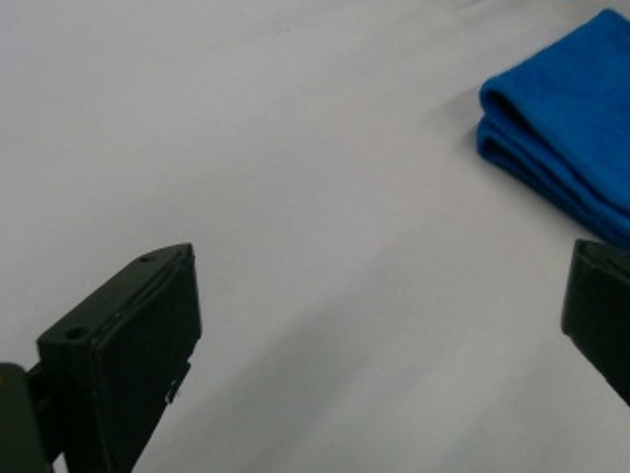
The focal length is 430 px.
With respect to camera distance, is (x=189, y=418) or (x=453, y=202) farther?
(x=453, y=202)

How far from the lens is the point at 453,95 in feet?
0.73

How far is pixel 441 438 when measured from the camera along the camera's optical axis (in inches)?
5.27

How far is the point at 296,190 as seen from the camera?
0.18m

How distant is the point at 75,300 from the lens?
0.15m

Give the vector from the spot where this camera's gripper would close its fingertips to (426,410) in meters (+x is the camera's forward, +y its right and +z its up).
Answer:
(0.025, 0.021, -0.050)

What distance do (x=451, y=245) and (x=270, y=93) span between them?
0.386 feet

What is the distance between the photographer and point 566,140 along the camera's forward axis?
7.26 inches

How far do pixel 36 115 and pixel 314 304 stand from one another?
0.515 ft

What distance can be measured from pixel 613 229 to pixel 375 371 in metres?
0.12

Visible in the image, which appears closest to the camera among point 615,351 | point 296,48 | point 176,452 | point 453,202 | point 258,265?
point 615,351

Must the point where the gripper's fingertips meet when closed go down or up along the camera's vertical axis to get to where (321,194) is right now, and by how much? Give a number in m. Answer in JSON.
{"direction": "up", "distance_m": 0.026}

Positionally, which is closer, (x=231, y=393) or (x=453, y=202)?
(x=231, y=393)

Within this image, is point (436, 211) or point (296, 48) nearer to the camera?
point (436, 211)

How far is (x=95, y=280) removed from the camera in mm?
159

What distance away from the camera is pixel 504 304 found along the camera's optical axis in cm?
16.0

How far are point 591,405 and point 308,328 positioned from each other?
0.10 metres

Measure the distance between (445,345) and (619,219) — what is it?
93 mm

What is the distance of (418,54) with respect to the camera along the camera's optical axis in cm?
24.2

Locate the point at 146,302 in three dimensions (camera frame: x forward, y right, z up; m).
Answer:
(0.076, -0.029, -0.012)

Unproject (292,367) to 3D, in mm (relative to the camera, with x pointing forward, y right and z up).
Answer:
(144, -7, -44)

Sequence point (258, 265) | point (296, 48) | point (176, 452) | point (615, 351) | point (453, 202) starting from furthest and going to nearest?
1. point (296, 48)
2. point (453, 202)
3. point (258, 265)
4. point (176, 452)
5. point (615, 351)

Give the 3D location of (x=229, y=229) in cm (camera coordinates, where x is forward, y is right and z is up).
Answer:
(17.3, -3.4, 0.3)

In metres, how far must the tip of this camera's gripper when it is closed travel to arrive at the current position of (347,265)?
0.05

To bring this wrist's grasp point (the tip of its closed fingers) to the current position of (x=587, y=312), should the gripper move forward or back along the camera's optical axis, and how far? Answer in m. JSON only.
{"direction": "back", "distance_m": 0.031}

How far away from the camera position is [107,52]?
0.23 metres

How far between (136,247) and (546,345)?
0.516 feet
